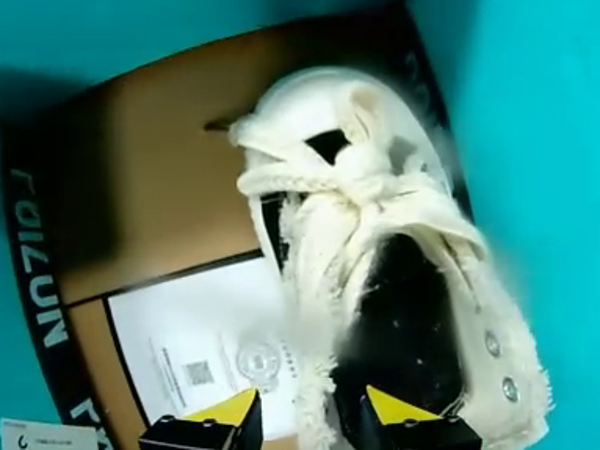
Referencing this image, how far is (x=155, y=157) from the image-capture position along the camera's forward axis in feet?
0.60

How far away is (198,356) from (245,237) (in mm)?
76

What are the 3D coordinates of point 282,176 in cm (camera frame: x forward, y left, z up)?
(12.0, 0.6, 1.8)

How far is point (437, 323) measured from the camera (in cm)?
11.4

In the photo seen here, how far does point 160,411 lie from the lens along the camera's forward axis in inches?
6.81

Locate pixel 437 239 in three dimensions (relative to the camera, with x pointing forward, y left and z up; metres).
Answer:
(0.103, -0.045, -0.004)

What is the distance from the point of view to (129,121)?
18.5 centimetres

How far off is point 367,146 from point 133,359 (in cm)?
18.0

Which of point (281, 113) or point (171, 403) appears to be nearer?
point (281, 113)

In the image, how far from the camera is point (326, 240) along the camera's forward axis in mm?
103

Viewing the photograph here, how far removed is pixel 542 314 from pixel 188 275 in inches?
7.20

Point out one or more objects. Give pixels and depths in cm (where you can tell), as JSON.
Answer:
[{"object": "shoe", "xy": [390, 262]}, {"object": "teal shoebox", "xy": [563, 137], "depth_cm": 8.8}]

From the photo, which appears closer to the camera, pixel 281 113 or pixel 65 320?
pixel 281 113

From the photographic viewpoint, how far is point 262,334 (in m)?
0.18

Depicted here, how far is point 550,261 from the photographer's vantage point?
104 mm

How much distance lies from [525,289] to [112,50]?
0.25 m

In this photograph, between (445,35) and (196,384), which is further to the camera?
(196,384)

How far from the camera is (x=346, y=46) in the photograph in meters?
0.19
